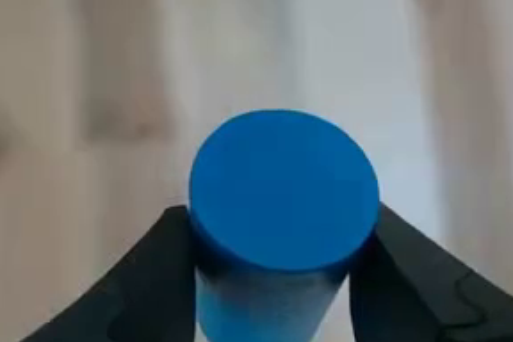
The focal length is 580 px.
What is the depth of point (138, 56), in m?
0.232
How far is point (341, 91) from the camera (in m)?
0.219
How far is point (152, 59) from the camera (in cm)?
23.1
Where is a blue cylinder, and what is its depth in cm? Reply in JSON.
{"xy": [285, 228], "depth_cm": 8.3}
